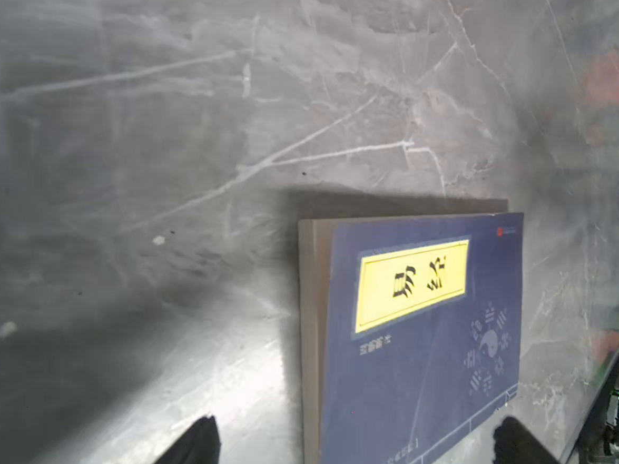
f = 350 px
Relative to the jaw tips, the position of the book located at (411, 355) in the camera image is higher.
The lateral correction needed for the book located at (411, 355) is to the right.
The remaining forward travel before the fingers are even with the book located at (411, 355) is 0.074 m.
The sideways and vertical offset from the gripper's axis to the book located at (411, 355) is 0.028 m to the right and 0.043 m down.
